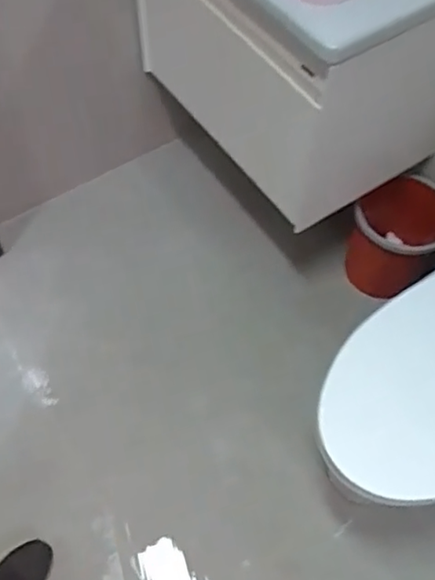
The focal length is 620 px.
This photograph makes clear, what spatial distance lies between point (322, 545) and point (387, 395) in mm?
507

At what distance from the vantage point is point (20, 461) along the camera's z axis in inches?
65.91

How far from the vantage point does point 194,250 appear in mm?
1858

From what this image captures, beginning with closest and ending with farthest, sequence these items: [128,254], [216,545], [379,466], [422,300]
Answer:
[379,466] < [422,300] < [216,545] < [128,254]

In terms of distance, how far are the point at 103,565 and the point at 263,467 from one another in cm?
44.2

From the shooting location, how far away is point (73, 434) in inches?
67.17

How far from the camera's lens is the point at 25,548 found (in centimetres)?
135.0

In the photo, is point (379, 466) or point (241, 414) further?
point (241, 414)

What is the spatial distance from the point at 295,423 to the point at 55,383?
2.204ft

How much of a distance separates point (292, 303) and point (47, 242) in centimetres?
73.1

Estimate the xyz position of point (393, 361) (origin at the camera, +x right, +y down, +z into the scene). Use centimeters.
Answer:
(33.4, 13.5, 117.6)

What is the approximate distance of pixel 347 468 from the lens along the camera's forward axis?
105.2 cm

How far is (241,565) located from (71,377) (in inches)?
26.64

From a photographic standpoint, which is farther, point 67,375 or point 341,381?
point 67,375

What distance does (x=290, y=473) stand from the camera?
1533 mm

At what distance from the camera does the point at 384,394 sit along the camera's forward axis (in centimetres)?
114.2

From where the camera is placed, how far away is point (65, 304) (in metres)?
1.784

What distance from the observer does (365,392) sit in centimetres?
113.5

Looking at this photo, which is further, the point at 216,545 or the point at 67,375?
the point at 67,375

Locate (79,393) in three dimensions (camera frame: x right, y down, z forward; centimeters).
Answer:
(-38.4, 28.8, 173.8)

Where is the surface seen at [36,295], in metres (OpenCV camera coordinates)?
(-0.518, 0.015, 1.778)

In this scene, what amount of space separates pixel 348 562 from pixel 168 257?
94.7cm

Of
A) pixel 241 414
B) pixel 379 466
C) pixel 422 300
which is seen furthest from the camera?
pixel 241 414
